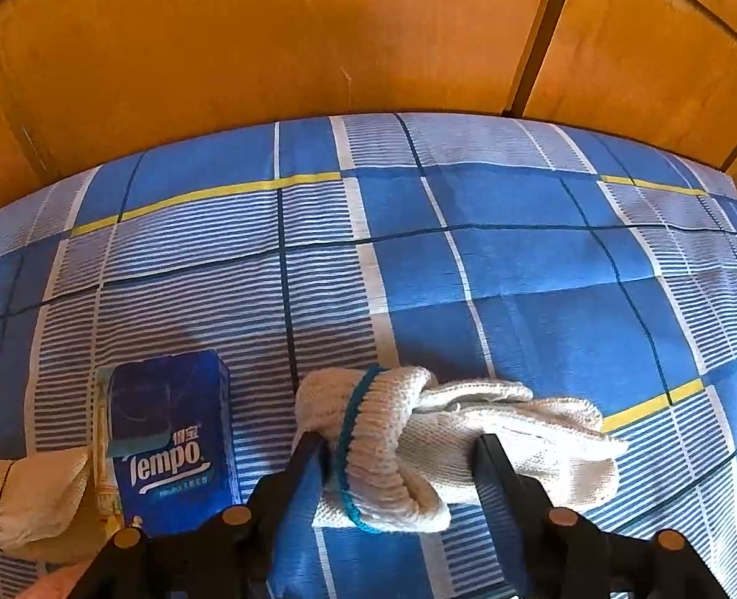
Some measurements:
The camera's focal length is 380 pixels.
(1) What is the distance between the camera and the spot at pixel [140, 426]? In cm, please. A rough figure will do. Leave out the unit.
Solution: 11
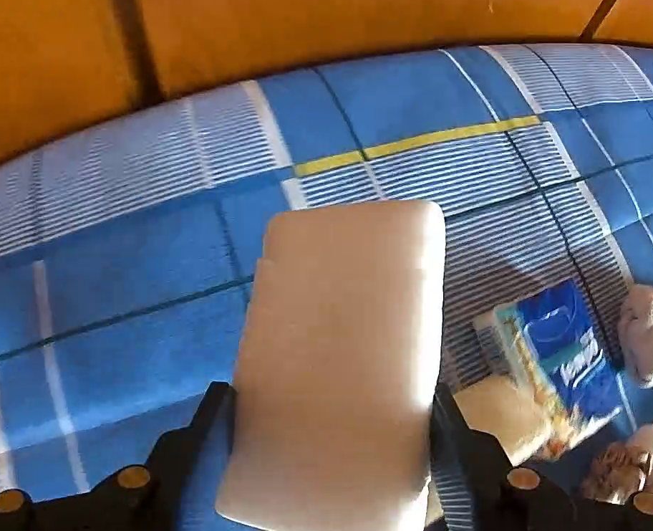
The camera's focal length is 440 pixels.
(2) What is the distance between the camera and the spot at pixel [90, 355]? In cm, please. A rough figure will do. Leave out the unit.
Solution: 18
